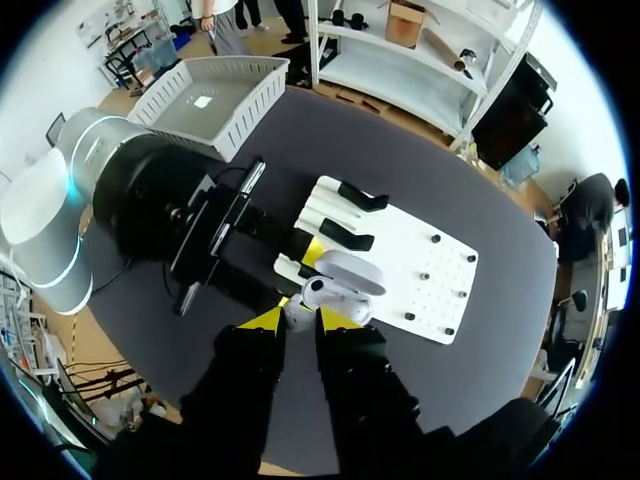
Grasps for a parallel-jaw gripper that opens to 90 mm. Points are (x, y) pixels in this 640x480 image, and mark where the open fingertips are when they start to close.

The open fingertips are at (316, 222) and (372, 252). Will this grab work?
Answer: Yes

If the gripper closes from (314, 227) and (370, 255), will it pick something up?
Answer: Yes

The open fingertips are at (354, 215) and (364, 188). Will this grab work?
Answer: Yes

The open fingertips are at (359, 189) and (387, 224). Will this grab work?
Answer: No

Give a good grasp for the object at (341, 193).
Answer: [[354, 213], [364, 189]]

